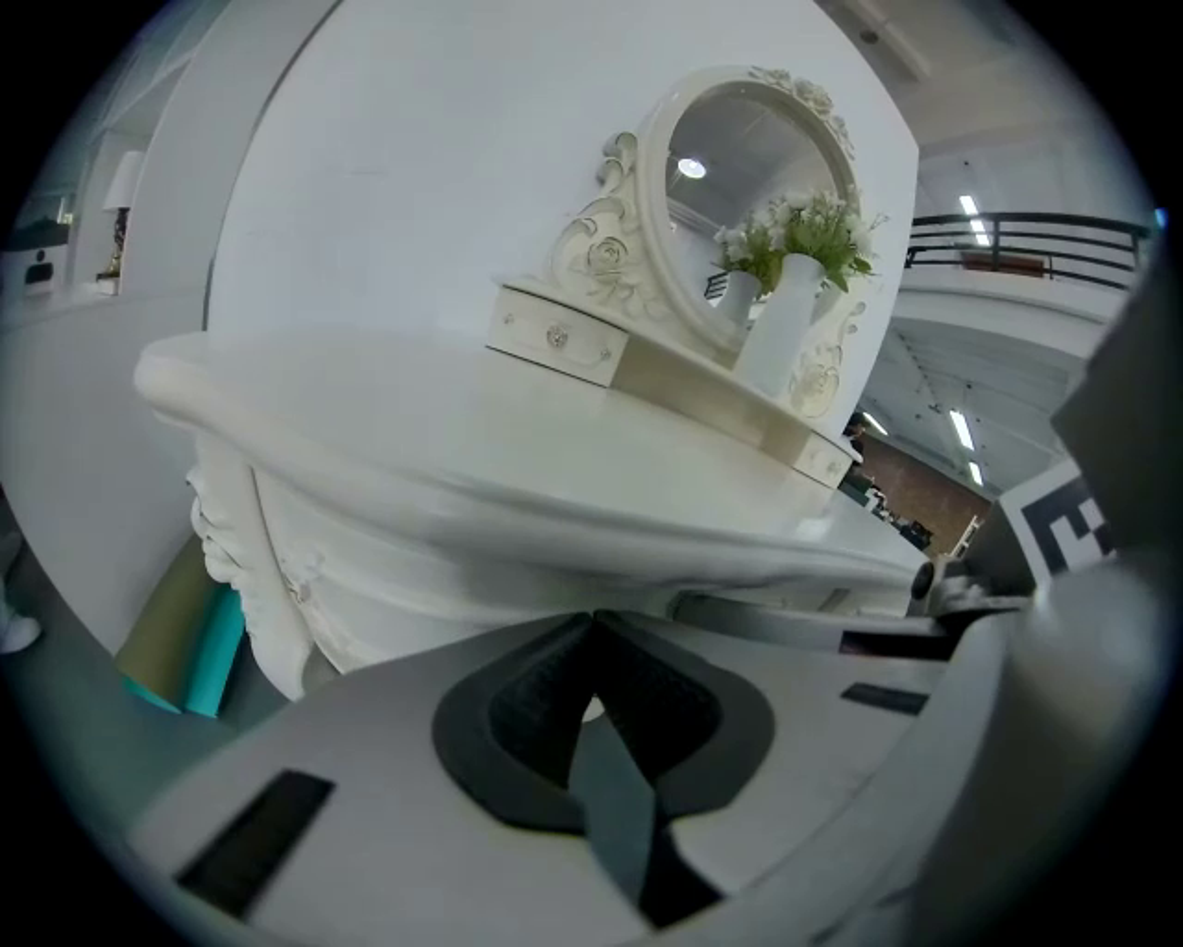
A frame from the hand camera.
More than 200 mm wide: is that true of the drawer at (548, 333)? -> no
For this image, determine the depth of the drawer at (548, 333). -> 12.2 in
